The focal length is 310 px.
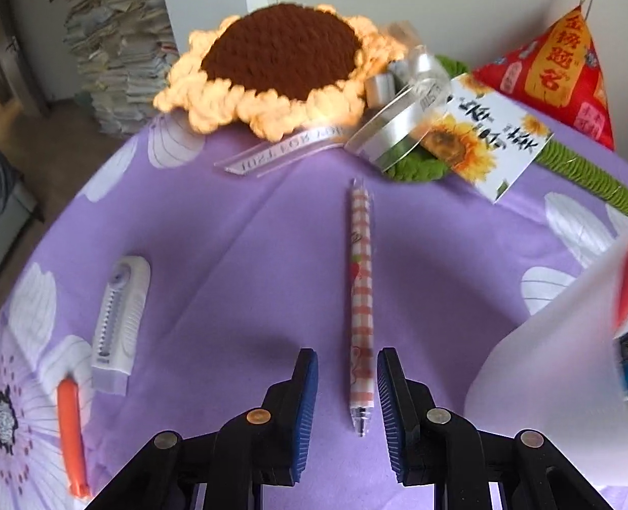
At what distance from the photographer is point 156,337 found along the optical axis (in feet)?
0.477

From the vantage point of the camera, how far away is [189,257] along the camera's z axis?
0.170 metres

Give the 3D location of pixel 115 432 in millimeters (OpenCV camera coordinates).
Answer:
(-106, 87, 117)

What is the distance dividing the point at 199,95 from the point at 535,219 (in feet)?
0.780

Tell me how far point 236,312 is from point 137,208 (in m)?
0.119

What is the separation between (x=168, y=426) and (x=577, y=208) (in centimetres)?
29.1

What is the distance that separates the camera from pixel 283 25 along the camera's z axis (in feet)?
0.592

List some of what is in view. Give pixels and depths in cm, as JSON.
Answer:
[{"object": "white utility knife", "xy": [120, 321], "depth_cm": 13.6}, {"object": "card", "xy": [482, 144], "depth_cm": 16.8}, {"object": "pink checked pen", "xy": [361, 306], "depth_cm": 14.0}, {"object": "red pouch", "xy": [553, 73], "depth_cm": 23.7}, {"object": "crocheted sunflower", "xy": [274, 68], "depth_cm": 18.4}, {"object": "translucent white pen cup", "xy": [578, 366], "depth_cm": 4.7}]

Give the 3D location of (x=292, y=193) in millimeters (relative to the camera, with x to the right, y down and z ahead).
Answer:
(-13, -38, 189)

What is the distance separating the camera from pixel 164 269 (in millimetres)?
168

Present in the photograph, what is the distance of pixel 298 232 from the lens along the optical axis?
0.172 metres

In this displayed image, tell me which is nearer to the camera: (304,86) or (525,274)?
(525,274)

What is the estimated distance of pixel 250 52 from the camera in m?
0.182

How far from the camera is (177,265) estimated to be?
6.62 inches

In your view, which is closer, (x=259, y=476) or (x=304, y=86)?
(x=259, y=476)

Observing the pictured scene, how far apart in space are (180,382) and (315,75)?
204 mm

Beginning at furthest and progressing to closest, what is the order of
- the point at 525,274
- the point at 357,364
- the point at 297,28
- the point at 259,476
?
the point at 297,28 → the point at 525,274 → the point at 357,364 → the point at 259,476

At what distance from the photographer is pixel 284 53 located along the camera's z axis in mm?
181
